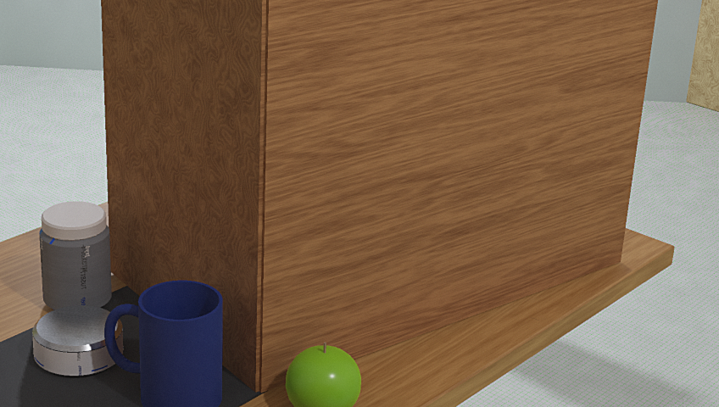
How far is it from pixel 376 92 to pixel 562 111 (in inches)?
10.12

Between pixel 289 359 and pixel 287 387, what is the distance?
0.054 meters

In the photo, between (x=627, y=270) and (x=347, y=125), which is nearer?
(x=347, y=125)

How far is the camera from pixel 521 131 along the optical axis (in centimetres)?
139.3

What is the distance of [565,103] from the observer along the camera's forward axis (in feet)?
4.655

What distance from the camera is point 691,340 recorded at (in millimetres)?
2708

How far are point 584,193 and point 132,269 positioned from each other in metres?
0.489

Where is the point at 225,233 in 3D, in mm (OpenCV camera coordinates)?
(-124, 28, 1280)

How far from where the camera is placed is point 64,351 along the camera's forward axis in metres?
1.294

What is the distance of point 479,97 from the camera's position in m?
1.337

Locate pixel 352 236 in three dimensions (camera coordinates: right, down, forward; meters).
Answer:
(-0.007, 0.031, 1.300)

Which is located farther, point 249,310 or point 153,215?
point 153,215

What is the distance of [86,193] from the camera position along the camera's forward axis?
3.183m

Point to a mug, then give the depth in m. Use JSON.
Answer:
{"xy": [175, 344], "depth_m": 1.221}

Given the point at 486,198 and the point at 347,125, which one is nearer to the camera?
the point at 347,125

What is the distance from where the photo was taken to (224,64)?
1211 mm

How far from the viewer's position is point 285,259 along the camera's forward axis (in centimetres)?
125.8

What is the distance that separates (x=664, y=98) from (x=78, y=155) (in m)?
1.642
